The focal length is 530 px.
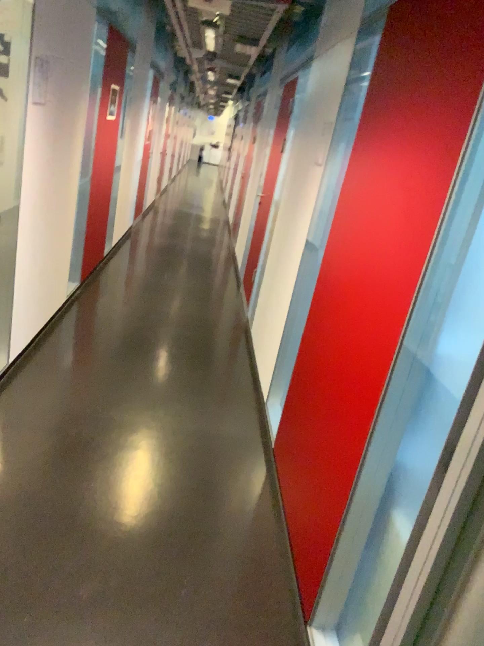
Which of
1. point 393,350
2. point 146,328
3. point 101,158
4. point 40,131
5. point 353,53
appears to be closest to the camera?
point 393,350

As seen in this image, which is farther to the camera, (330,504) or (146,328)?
(146,328)

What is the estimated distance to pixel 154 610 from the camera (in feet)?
5.91

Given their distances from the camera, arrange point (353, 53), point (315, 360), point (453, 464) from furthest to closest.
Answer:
point (353, 53) → point (315, 360) → point (453, 464)

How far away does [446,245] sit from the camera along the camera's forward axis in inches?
52.8

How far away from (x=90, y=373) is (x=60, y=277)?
3.52 ft

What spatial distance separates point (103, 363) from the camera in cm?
350

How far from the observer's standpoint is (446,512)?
841 mm

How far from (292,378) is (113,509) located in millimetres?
975

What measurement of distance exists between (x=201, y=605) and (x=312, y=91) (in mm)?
2750

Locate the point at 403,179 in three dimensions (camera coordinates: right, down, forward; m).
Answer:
(0.48, -0.41, 1.58)

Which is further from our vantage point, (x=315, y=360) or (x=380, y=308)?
(x=315, y=360)

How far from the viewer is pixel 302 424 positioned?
2195 mm

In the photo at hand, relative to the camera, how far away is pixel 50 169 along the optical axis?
327 cm

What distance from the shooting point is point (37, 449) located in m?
2.49

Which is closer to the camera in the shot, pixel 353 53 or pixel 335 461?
pixel 335 461

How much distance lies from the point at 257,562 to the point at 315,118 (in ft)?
7.47

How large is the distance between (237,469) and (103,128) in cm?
331

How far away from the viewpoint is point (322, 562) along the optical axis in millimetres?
1732

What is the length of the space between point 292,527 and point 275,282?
5.46 feet

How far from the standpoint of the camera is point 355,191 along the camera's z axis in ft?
6.81

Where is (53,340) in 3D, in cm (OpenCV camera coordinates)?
(-129, 17, 364)

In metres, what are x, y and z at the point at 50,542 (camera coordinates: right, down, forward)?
(-0.71, 0.84, 1.98)
